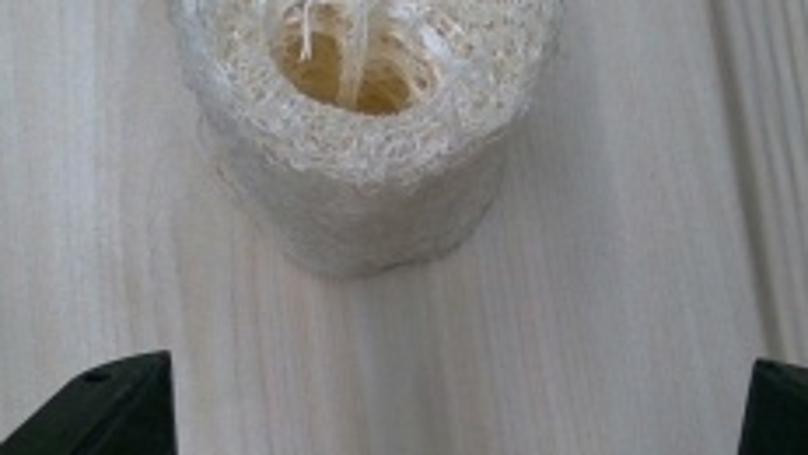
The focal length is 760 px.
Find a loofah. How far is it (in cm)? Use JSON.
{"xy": [369, 26], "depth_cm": 11.0}
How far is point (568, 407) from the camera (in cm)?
18.3
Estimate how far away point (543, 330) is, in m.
0.184
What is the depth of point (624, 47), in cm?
18.9
